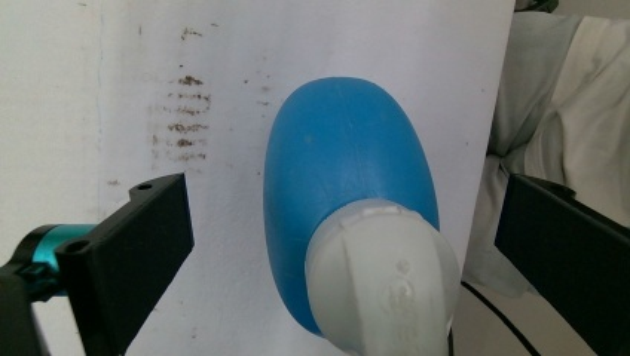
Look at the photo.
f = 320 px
1. How much distance separates the camera from the spot at pixel (557, 270)? I need it in m. Return JSON.
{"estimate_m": 0.077}
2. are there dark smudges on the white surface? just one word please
yes
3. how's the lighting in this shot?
it's fairly dim and soft, but things are still easy to make out.
4. What depth would a depth sensor at the camera report for the spot at pixel (278, 168)? I need it in m. Return JSON.
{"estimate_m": 0.091}
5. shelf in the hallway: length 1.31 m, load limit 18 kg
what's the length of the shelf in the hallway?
1.31 m
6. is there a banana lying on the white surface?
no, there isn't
7. Is the spot at pixel (381, 107) or the bottle at (349, 223) the nearer one? Return JSON.
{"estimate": "bottle at (349, 223)"}
8. I need to know which of the spot at pixel (113, 171) and the white cap at (382, 285) is farther from the camera. Return JSON.
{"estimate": "spot at pixel (113, 171)"}
